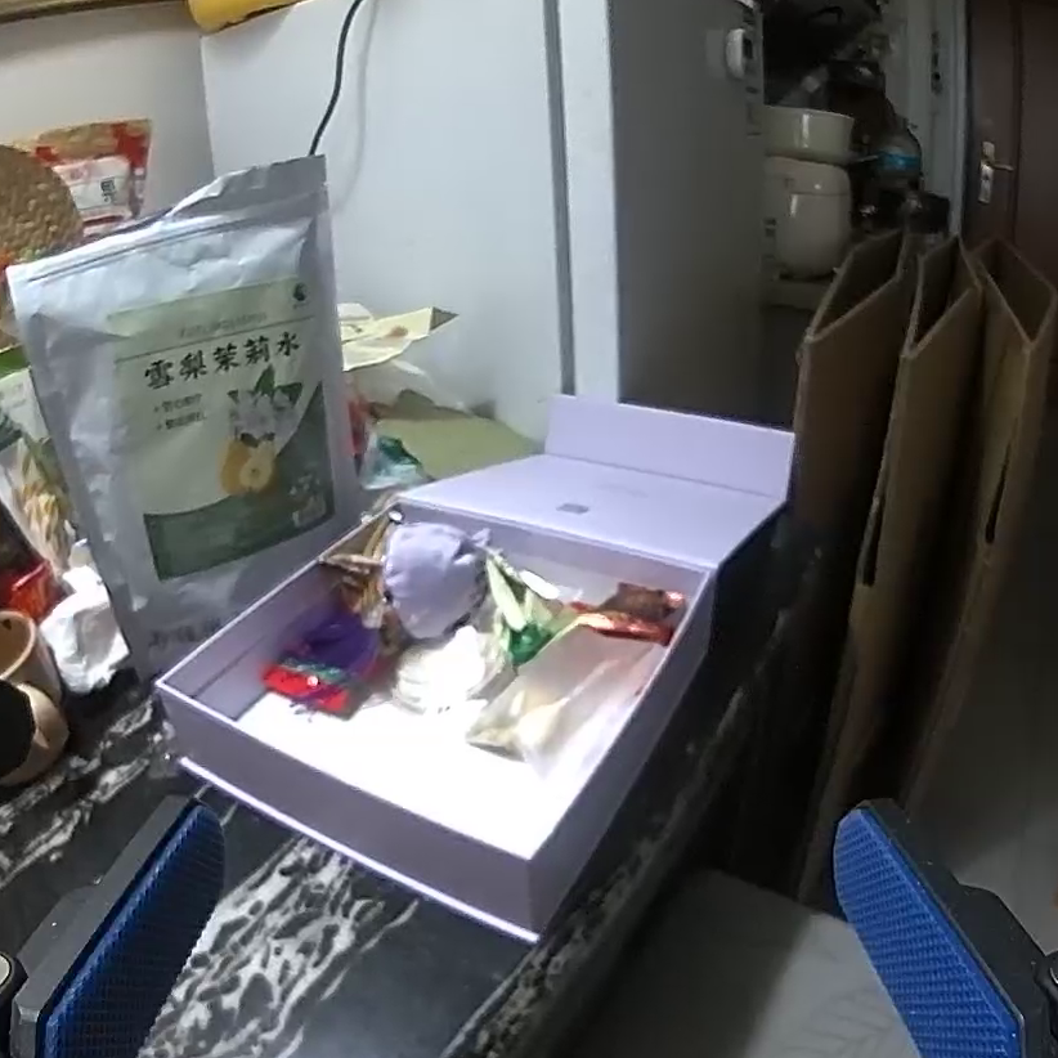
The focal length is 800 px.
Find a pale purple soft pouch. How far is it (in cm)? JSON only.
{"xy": [427, 575], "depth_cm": 43.0}
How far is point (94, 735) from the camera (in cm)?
42.4
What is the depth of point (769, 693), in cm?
50.8
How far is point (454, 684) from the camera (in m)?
0.43
